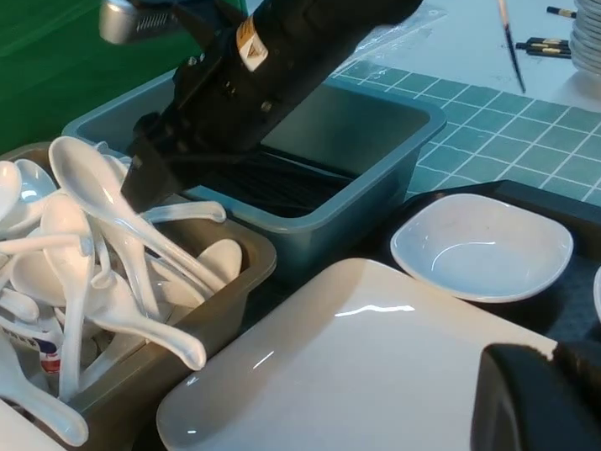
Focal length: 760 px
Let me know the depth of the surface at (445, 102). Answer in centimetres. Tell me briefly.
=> The z-distance from the camera to the surface at (445, 102) is 91.1 cm.
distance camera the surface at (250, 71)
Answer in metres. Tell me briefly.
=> The distance from the camera to the surface at (250, 71) is 0.427 m.
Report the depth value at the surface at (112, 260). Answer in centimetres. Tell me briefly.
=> The distance between the lens and the surface at (112, 260) is 54.5 cm.
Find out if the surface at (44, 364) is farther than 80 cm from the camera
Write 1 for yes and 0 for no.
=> 0
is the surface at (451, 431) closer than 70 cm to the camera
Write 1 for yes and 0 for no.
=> 1
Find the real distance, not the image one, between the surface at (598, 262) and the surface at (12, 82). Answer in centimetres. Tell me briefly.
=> Taking depth into account, the surface at (598, 262) and the surface at (12, 82) are 53.0 cm apart.
